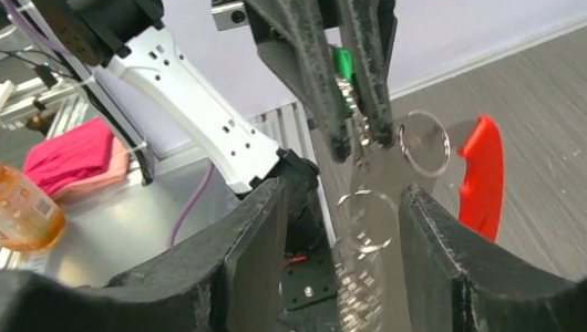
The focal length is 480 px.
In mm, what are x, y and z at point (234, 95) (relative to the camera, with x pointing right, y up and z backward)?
(-101, 126, -861)

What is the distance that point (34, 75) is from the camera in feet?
4.436

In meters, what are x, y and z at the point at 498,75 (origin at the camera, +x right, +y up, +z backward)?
(0.332, 0.145, -0.732)

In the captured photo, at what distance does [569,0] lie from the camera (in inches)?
31.46

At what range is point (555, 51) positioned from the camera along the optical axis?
0.720 m

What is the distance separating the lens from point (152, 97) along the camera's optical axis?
1.682 ft

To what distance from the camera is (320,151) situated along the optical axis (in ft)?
2.509

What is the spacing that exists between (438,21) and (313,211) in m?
0.421

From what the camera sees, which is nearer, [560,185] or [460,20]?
[560,185]

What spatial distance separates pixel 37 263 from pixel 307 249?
1.572 ft

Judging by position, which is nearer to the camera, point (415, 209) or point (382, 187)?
point (415, 209)

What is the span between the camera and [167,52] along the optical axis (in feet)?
1.655

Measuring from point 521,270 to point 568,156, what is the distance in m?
0.598

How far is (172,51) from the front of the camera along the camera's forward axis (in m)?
0.507

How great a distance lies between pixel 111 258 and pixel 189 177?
172 mm

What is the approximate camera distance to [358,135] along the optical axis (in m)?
0.139

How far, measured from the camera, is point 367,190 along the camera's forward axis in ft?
0.473

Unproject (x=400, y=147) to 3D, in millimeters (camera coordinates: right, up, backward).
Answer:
(32, 5, -140)

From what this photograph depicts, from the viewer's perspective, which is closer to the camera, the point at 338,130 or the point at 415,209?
the point at 415,209

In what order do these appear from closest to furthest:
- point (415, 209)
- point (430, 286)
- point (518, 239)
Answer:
1. point (430, 286)
2. point (415, 209)
3. point (518, 239)

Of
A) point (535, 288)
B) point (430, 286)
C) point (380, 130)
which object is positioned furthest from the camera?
point (380, 130)

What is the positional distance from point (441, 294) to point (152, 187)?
83.0cm

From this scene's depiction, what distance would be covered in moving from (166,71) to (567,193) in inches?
18.92
